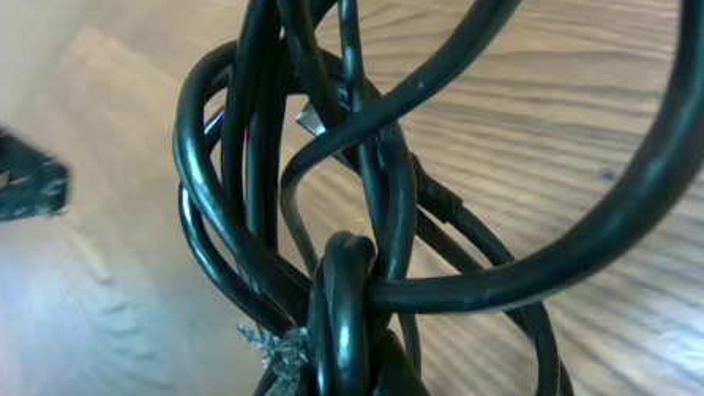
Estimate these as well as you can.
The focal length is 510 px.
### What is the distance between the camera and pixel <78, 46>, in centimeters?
71.3 centimeters, roughly.

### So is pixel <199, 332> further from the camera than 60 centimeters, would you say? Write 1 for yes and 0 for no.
0

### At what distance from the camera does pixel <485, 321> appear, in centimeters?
Maybe 22.5 centimeters.

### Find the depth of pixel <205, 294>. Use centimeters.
34.0 centimeters, roughly.

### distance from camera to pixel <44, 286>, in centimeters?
I'd say 47.8 centimeters.

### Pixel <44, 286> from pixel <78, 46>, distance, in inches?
My estimate is 15.4 inches.

